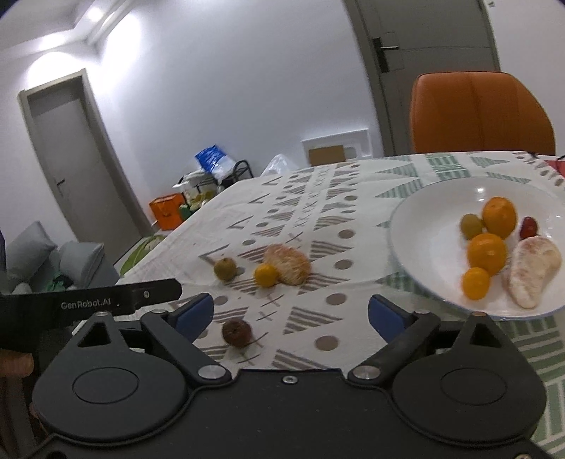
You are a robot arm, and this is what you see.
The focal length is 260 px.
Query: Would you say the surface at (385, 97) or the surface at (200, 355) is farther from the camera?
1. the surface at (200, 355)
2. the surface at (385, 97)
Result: 2
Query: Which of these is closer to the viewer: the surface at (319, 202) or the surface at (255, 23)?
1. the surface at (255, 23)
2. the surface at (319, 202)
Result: 2
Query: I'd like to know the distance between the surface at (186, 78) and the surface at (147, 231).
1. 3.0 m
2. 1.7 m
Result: 2
